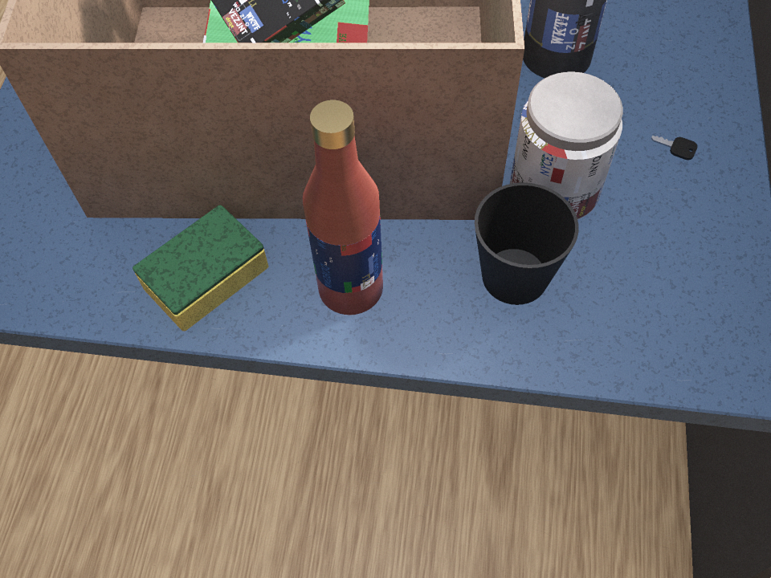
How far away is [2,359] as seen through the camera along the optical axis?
62.03 inches

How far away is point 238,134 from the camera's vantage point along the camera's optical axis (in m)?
0.707

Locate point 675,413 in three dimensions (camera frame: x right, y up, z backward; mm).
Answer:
(248, -107, -716)

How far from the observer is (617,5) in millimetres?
954

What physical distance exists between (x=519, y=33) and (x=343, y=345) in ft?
0.990

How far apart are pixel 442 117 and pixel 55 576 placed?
3.591 feet

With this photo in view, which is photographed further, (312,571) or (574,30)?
(312,571)

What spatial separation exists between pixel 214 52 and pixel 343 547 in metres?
0.974

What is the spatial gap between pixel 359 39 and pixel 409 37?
106 mm

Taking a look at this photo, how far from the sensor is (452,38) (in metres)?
0.928

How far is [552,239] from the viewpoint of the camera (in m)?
0.748

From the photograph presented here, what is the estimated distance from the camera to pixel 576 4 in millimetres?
809

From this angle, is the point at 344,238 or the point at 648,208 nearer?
the point at 344,238

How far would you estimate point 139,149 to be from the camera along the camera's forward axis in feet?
2.387

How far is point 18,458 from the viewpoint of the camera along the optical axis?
1.476 meters

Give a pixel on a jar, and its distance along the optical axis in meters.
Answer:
[569, 137], 0.702 meters

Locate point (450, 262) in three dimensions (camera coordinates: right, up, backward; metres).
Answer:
(0.061, 0.025, -0.784)

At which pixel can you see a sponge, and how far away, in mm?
[201,267], 742 mm

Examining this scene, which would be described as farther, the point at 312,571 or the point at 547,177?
the point at 312,571
